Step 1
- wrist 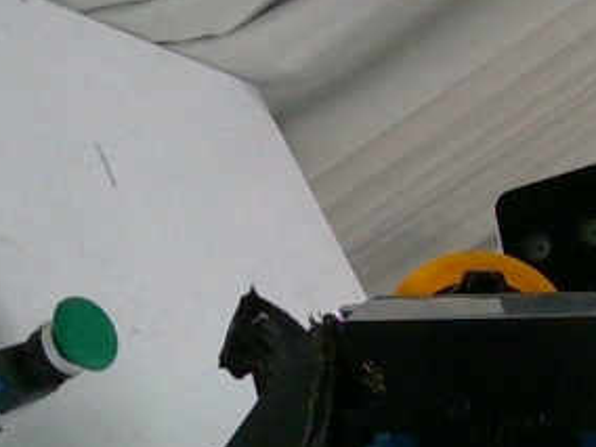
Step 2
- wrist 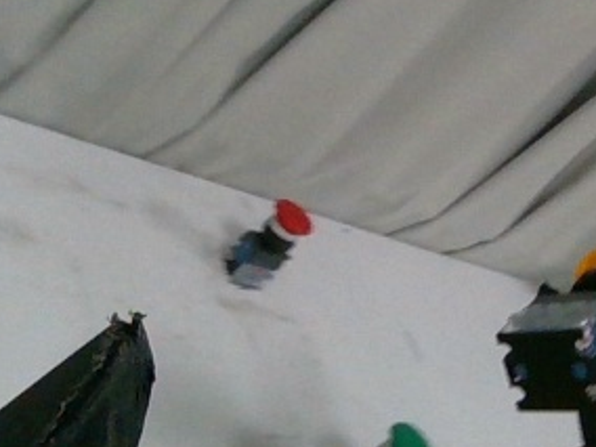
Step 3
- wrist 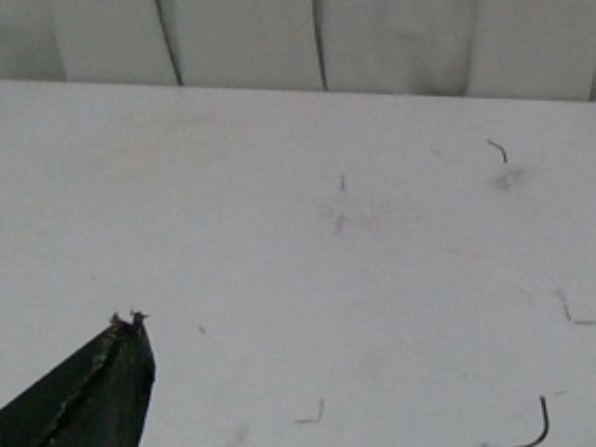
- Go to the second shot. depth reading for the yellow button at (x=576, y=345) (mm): 290
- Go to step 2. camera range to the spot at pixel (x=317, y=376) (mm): 695
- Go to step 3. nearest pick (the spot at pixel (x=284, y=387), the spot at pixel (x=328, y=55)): spot at pixel (x=284, y=387)
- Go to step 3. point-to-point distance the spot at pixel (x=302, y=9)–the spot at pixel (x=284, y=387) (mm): 326
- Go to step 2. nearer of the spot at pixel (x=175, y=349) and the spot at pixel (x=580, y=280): spot at pixel (x=580, y=280)
